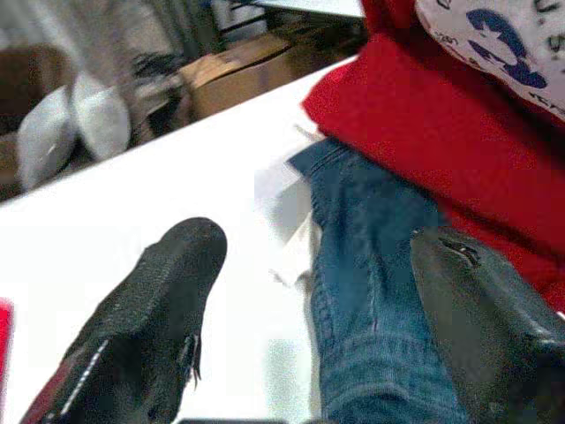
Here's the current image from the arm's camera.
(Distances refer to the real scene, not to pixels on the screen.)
Can you measure pixel (x=546, y=111) to pixel (x=311, y=249)? A rough figure will do. about 0.21 meters
pixel (x=311, y=249) further than 0.15 meters from cam yes
Compute the depth of pixel (x=214, y=241) in camera coordinates. A rough figure will do. about 0.10 meters
Could you estimate how far pixel (x=376, y=374) is from the camera? A rough figure will do. about 0.22 meters
Estimate the true distance between pixel (x=214, y=241) and pixel (x=381, y=267). A rough figure will do. about 0.19 meters
Which of pixel (x=505, y=371) and pixel (x=196, y=254) is the camera farther from? pixel (x=196, y=254)
Pixel (x=546, y=111) — depth? A rough figure will do. about 0.23 meters
Find the depth of pixel (x=381, y=267). A rough figure will do. about 0.26 meters
